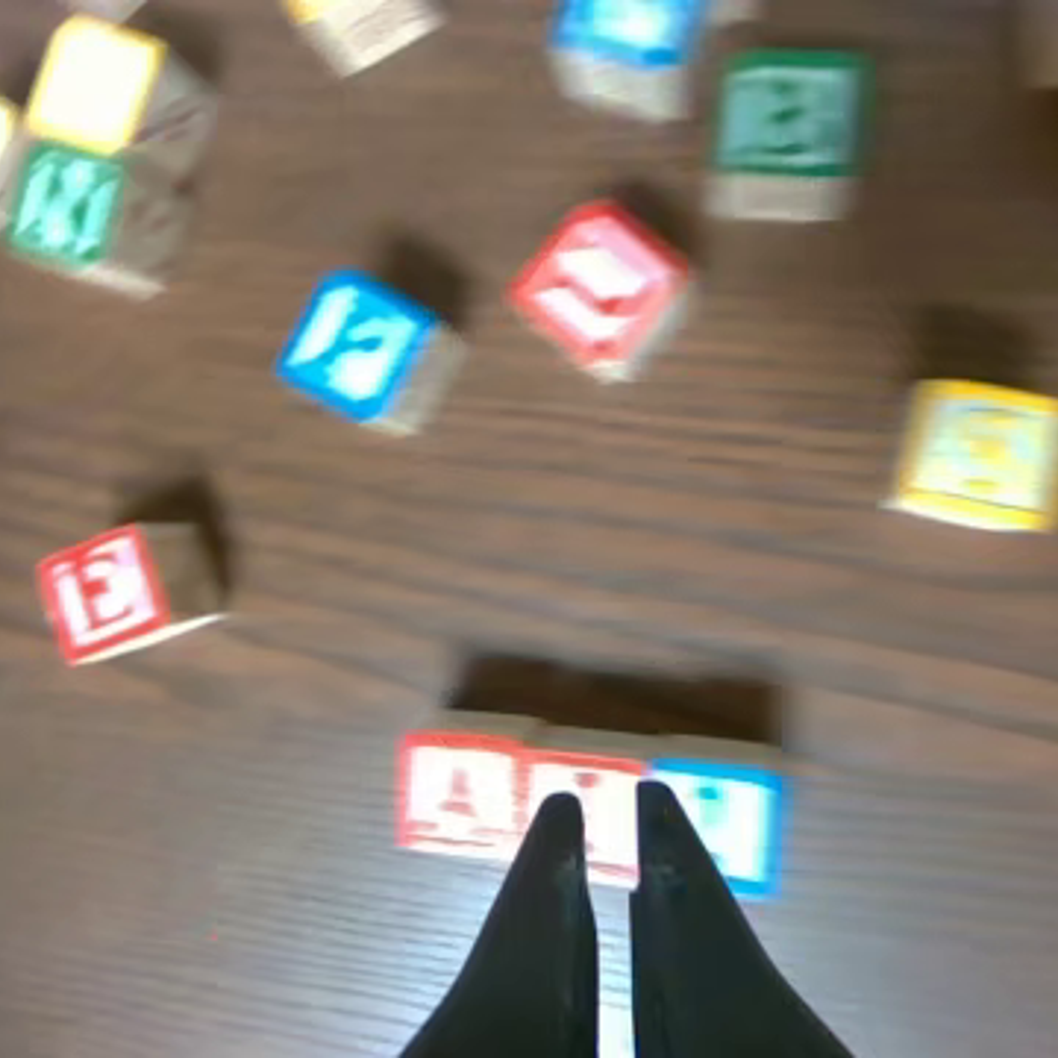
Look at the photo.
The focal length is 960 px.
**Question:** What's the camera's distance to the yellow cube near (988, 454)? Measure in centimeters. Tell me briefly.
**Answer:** The distance from the camera to the yellow cube near (988, 454) is 21 centimeters.

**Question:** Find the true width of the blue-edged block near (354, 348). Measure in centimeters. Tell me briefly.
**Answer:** The blue-edged block near (354, 348) is roughly 3 centimeters across.

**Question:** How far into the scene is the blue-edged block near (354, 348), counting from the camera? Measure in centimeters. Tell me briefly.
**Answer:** In camera coordinates, the blue-edged block near (354, 348) has a depth of 24 centimeters.

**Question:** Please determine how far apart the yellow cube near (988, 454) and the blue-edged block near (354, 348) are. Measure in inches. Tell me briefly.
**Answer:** Going straight from the yellow cube near (988, 454) to the blue-edged block near (354, 348) covers 6 inches.

